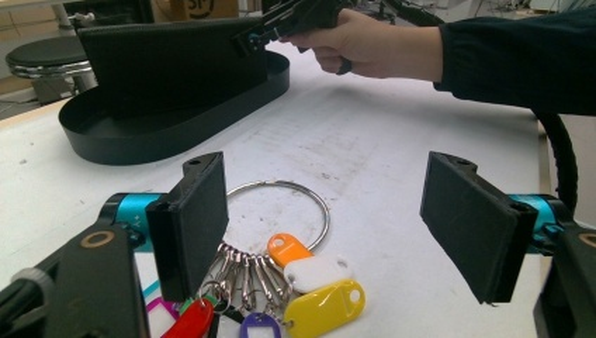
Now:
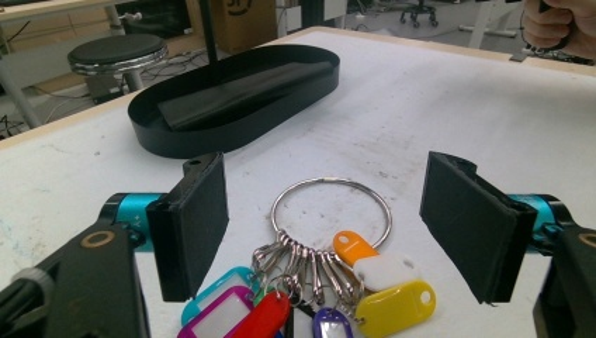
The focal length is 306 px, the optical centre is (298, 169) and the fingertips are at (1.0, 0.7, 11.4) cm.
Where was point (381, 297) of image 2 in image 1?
[310, 299]
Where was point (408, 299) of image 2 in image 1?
[337, 299]
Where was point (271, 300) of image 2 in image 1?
[195, 309]
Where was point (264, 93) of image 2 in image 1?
[215, 95]
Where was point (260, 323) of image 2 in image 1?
[183, 332]
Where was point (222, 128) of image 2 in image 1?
[164, 132]
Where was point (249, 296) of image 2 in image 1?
[176, 306]
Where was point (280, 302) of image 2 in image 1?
[203, 310]
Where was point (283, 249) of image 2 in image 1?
[217, 255]
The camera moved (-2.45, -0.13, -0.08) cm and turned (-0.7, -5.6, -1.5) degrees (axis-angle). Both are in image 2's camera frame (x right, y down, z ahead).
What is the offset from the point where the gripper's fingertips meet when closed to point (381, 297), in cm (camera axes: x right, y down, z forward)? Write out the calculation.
In image 1: (310, 299)
Lens distortion: small
With the camera's turn undone = (310, 299) rotated by (0.7, 5.6, 1.5) degrees = (337, 296)
Parallax in x = 337 - 381 = -44 px
Pixels from centre = 337 - 298 = 39 px
Depth = (focal length * move right - pixels from centre * move ahead) / parallax = (306 * (-2.45) - 39 * (-0.08)) / (-44) = (-749.7 - (-3.12)) / (-44) = -746.58 / (-44) = 17.0 cm
Right of the camera = (x - centre x) * depth / focal length = (381 - 298) * 17.0 / 306 = 4.6 cm
Down from the camera = (y - centre y) * depth / focal length = (297 - 169) * 17.0 / 306 = 7.1 cm
From the fingertips = (right, down, depth) - fingertips = (4.6, 7.1, 17.0) - (1.0, 0.7, 11.4) = (3.6, 6.4, 5.6) cm
Would the fingertips close on that exact spot? no
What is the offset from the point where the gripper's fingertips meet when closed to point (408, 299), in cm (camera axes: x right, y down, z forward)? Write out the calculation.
In image 1: (337, 299)
Lens distortion: small
With the camera's turn undone = (337, 299) rotated by (0.7, 5.6, 1.5) degrees = (364, 298)
Parallax in x = 364 - 408 = -44 px
Pixels from centre = 364 - 298 = 66 px
Depth = (focal length * move right - pixels from centre * move ahead) / parallax = (306 * (-2.45) - 66 * (-0.08)) / (-44) = (-749.7 - (-5.28)) / (-44) = -744.42 / (-44) = 16.9 cm
Right of the camera = (x - centre x) * depth / focal length = (408 - 298) * 16.9 / 306 = 6.1 cm
Down from the camera = (y - centre y) * depth / focal length = (299 - 169) * 16.9 / 306 = 7.2 cm
From the fingertips = (right, down, depth) - fingertips = (6.1, 7.2, 16.9) - (1.0, 0.7, 11.4) = (5.1, 6.5, 5.5) cm
Would the fingertips close on that exact spot? no
